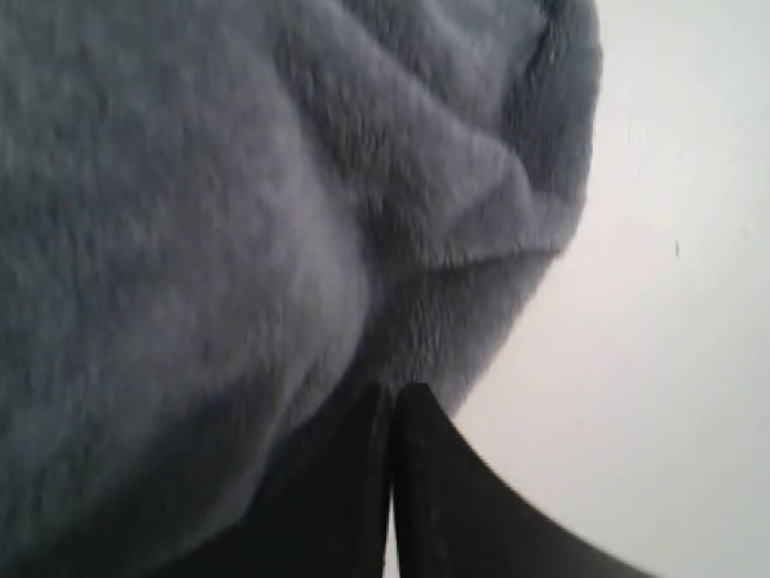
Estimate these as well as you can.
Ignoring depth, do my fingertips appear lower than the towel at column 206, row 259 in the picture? Yes.
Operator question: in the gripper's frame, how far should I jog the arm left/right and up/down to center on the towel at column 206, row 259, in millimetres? Go 39 millimetres left and 32 millimetres up.
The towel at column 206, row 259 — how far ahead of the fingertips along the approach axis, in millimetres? About 28 millimetres, forward only.
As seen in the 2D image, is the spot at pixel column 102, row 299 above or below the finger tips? In the 2D image, the spot at pixel column 102, row 299 is above the finger tips.
